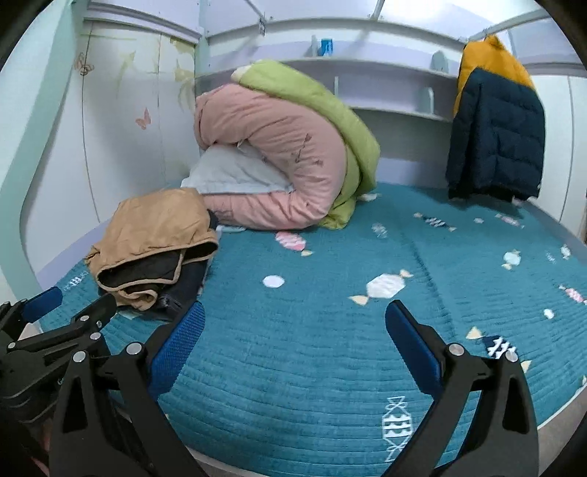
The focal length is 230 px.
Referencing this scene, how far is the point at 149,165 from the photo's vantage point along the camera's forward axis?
780mm

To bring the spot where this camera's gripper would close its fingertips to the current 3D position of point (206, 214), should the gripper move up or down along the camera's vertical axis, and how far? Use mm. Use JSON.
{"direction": "up", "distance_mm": 90}

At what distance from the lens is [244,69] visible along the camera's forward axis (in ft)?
1.90

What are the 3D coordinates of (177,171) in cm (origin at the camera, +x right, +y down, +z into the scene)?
(-56.9, -33.0, 97.2)

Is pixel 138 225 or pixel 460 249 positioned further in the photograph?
pixel 460 249

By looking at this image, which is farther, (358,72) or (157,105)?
(358,72)

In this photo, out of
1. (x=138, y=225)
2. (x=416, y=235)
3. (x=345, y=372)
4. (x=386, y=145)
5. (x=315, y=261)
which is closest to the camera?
(x=345, y=372)

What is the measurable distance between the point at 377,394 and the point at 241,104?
743mm

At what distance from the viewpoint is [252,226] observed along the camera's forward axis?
646mm

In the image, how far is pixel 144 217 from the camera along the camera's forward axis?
374 mm

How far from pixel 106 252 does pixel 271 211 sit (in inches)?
16.86

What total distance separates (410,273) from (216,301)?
1.395 ft

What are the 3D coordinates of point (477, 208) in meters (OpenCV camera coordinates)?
(0.873, -0.148, 0.807)

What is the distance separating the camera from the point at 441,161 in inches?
38.18

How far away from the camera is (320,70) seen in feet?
2.85

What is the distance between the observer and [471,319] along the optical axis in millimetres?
319

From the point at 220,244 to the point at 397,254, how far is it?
0.47 metres

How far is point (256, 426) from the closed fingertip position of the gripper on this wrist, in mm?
210

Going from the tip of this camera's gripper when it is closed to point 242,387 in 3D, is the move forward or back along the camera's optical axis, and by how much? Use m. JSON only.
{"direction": "forward", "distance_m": 0.125}

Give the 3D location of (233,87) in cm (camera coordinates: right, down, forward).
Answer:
(-18.8, -47.9, 58.1)

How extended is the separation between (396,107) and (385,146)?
218 millimetres

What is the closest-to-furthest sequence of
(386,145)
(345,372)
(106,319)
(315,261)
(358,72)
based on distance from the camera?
(106,319) → (345,372) → (315,261) → (358,72) → (386,145)

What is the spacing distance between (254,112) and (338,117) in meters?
0.26

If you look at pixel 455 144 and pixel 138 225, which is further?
pixel 455 144

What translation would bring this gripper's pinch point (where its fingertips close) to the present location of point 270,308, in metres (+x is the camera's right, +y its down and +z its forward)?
(-0.042, 0.088, 0.268)

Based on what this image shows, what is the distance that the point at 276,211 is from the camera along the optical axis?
0.61m

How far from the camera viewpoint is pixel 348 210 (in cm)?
70.1
